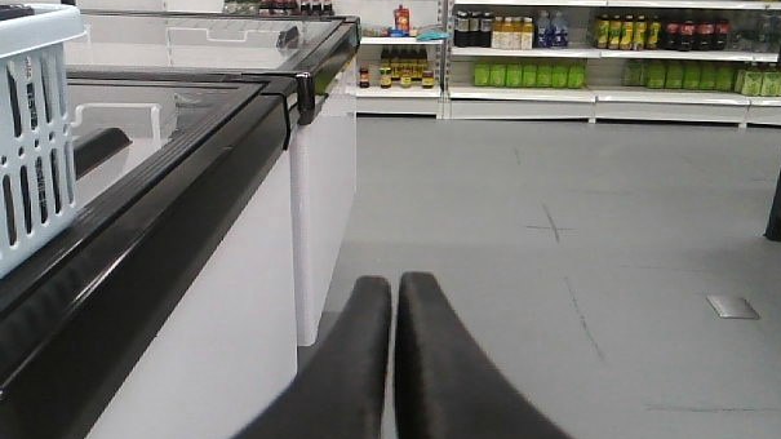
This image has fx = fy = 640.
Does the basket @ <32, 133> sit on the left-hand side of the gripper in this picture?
Yes
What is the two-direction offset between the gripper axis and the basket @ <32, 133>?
21.9 centimeters to the left, 6.0 centimeters down.
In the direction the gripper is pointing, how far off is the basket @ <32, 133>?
About 27.5 centimeters.
